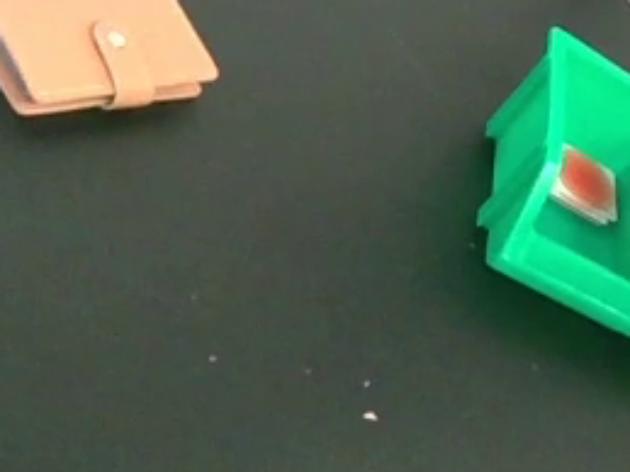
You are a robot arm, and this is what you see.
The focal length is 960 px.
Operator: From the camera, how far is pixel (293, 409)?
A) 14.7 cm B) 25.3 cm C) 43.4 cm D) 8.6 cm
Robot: C) 43.4 cm
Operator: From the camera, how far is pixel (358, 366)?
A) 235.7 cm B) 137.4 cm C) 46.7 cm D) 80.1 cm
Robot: C) 46.7 cm
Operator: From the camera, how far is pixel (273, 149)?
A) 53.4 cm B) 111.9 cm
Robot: A) 53.4 cm
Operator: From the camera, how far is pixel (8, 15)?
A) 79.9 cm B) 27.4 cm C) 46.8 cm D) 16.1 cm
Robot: C) 46.8 cm
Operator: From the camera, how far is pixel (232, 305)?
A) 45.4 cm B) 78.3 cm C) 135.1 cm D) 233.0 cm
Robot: A) 45.4 cm
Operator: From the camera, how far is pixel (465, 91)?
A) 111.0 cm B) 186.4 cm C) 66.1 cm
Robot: C) 66.1 cm
